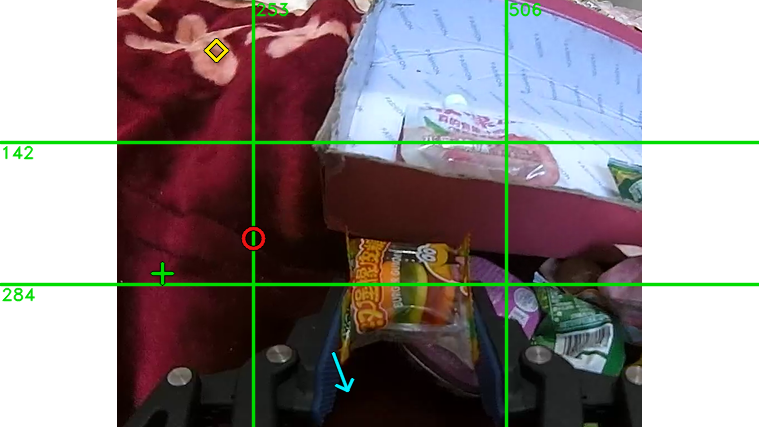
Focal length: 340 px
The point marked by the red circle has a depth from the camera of 140 mm.
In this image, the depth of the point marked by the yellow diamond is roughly 245 mm.
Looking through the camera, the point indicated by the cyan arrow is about 108 mm away.
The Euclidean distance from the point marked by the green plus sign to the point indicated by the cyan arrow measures 89 mm.
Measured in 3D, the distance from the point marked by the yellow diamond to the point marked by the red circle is 202 mm.
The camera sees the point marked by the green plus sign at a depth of 123 mm.
